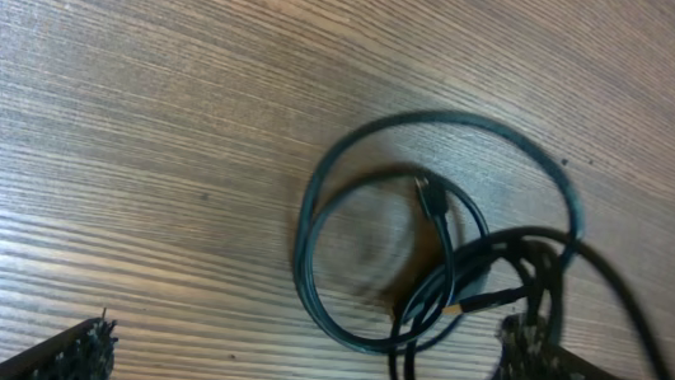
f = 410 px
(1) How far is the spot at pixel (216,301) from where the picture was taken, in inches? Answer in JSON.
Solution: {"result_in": 9.2}
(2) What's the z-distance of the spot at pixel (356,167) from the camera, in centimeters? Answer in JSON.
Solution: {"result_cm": 23.6}
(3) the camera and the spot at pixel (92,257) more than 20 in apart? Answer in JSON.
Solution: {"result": false}
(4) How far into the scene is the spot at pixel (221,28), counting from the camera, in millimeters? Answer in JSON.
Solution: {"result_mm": 186}
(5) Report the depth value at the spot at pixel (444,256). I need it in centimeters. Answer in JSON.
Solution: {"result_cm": 27.8}
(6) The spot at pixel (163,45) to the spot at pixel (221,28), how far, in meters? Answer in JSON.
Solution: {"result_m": 0.027}
